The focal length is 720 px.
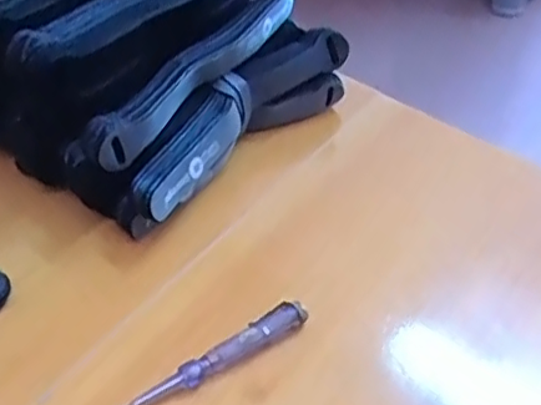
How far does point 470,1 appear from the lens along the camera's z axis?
5.215ft

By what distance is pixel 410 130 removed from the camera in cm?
52.8

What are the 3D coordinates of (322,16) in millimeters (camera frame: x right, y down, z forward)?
(132, -471, 1841)

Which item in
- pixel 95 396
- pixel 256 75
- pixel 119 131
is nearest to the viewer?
pixel 95 396

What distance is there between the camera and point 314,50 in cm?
49.1

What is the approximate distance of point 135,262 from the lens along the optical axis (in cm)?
43.1

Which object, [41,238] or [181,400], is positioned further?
[41,238]

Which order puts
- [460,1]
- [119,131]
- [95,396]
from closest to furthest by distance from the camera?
[95,396] → [119,131] → [460,1]

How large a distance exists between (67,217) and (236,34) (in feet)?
0.509

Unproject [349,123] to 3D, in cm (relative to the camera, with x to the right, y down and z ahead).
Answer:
(5.9, -5.9, 53.9)

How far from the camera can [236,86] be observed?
1.546ft

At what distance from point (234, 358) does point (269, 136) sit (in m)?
0.187

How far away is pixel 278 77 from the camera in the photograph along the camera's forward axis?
490 millimetres

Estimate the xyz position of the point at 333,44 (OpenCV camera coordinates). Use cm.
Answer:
(4.3, -10.8, 49.4)

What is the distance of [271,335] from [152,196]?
0.104 m

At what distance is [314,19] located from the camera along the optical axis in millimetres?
1863

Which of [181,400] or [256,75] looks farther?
[256,75]

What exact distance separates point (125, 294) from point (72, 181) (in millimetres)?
75

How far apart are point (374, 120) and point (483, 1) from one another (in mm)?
1190

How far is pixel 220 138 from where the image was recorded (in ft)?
1.494

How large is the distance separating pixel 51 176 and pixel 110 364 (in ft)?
0.460

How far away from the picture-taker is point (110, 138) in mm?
405

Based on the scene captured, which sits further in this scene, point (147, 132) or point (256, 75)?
point (256, 75)
